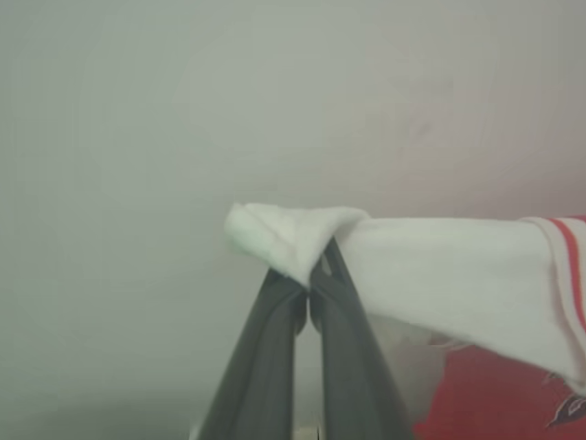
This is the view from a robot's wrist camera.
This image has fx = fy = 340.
| point (198, 119) to point (431, 86) depth separation | 3.5 centimeters |
| 3D dist the pale plain wall at (157, 108) to point (198, 119) | 3.1 centimeters |
| point (285, 53) to point (64, 221) dist | 25.2 centimeters |
| the pale plain wall at (157, 108) camera depth | 25.8 centimeters |
| closer one (point (364, 10), point (231, 174)) | point (364, 10) |
| closest between point (285, 53) and point (64, 221) | point (285, 53) |
| point (205, 181) observed depth | 28.7 centimeters |
| true distance point (231, 174) to point (431, 86) | 16.6 centimeters |
